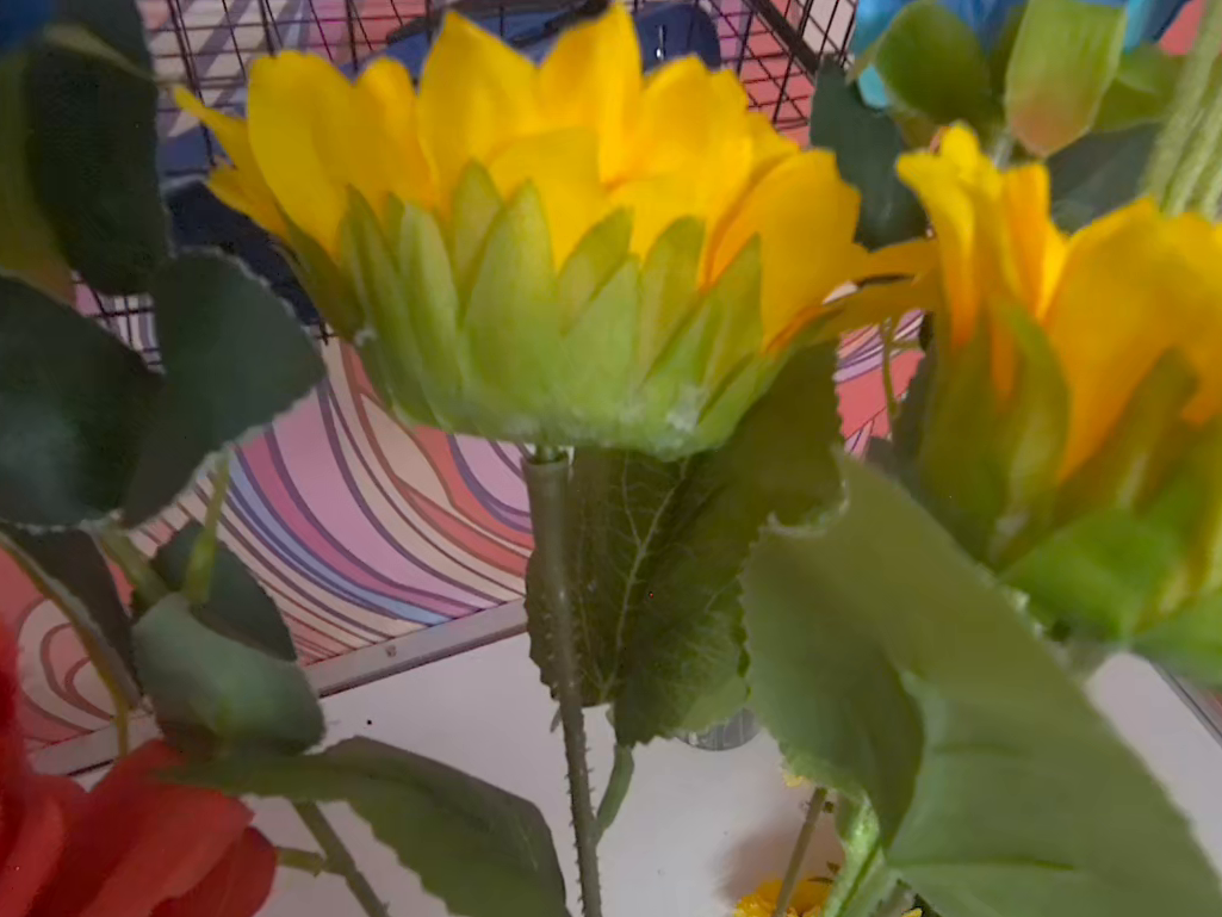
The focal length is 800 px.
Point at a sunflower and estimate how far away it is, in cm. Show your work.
Location: (571, 243)
Opposite edges: (359, 348), (701, 63)
Size in the image = sqrt((701 - 359)^2 + (348 - 63)^2) = 445 px
Real size ≈ 5.0 cm
Distance = focal length * real size / size in the image = 800 * 5.0 / 445 = 9.0 cm
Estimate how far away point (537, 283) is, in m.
0.088
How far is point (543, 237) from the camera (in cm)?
8.6
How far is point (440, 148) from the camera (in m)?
0.084
